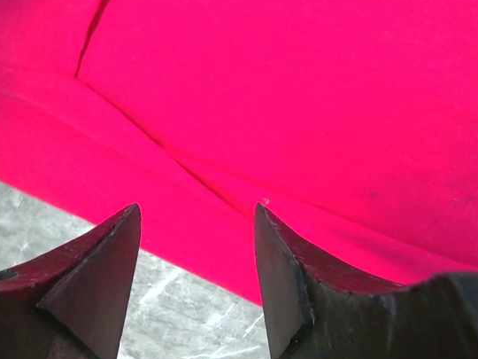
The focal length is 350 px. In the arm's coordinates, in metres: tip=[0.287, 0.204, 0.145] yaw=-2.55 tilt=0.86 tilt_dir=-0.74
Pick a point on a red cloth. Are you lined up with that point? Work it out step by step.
Red cloth: at (310, 89)
Where the gripper would land if lowered straight down: (245, 186)
Error right in the picture ≈ 0.047 m
Error up in the picture ≈ 0.074 m
Picture right, in the arm's axes = (cos(yaw), sin(yaw)) = (cos(-2.55), sin(-2.55)) = (-0.830, -0.558)
Picture up, in the arm's axes = (-sin(yaw), cos(yaw)) = (0.558, -0.830)
Move = error right · picture right + error up · picture up = 0.047 · (-0.830, -0.558) + 0.074 · (0.558, -0.830) = (0.002, -0.088) m
New position = tip + move = (0.287, 0.204) + (0.002, -0.088) = (0.289, 0.116) m
Distance to move = √(0.002² + (-0.088)²) = 0.088 m
Lined up (within 0.02 m)? 0.088 ≥ 0.02, so no
